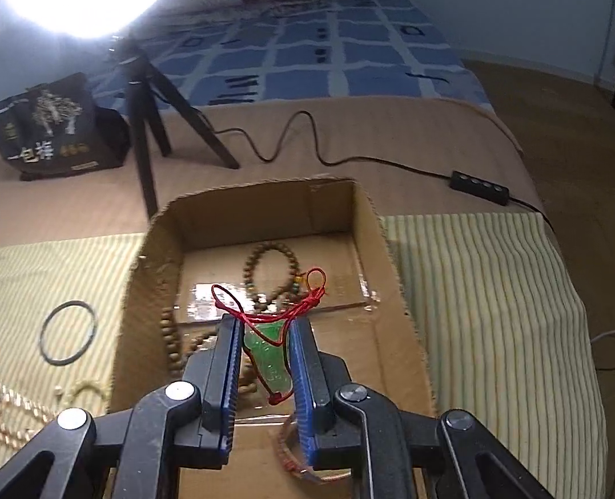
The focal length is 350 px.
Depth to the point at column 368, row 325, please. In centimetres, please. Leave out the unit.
25.8
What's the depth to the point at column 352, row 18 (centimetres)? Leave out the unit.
82.5
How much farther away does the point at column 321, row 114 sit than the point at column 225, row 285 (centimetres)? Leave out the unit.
17.1
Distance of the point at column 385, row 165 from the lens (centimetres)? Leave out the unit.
38.1
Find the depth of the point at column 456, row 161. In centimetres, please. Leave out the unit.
38.1
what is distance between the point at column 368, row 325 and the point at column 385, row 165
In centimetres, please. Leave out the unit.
19.9
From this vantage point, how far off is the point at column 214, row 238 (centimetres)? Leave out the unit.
30.4
